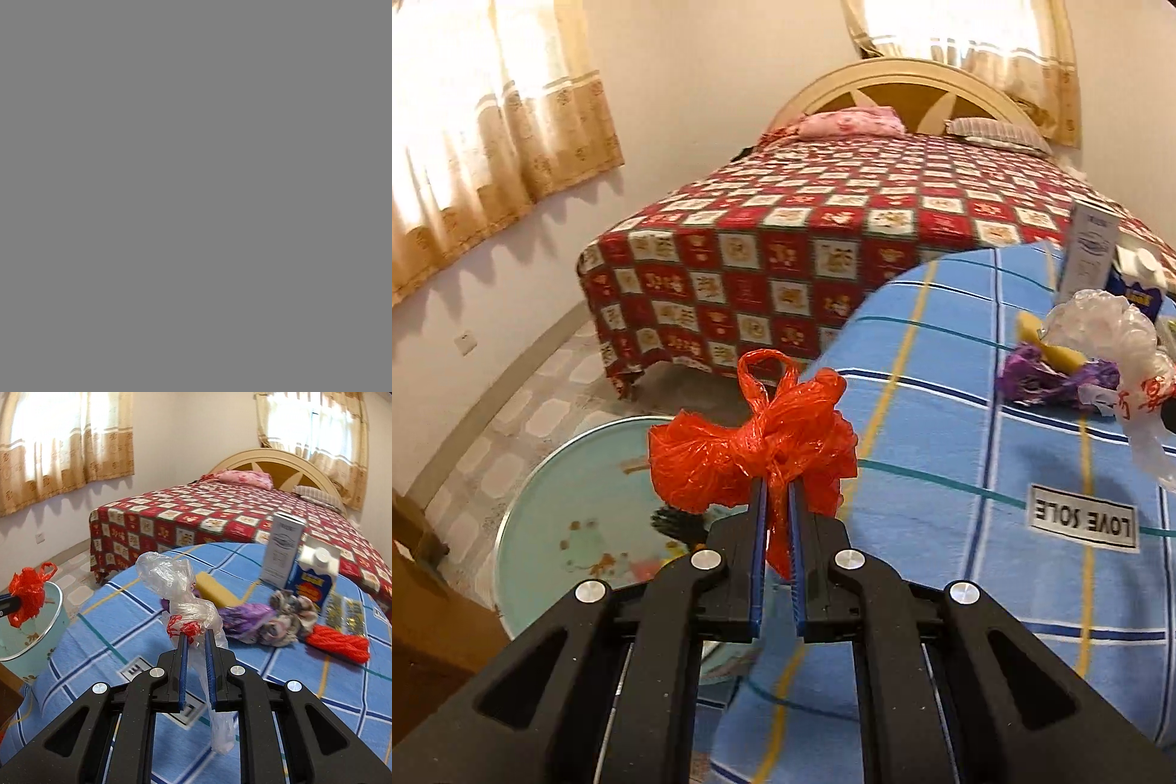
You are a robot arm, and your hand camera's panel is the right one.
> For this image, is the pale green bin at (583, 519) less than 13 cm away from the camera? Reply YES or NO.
NO
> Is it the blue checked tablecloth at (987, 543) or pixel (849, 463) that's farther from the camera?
the blue checked tablecloth at (987, 543)
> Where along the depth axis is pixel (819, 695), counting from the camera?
0.149 m
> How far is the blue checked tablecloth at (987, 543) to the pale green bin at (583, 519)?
0.334 m
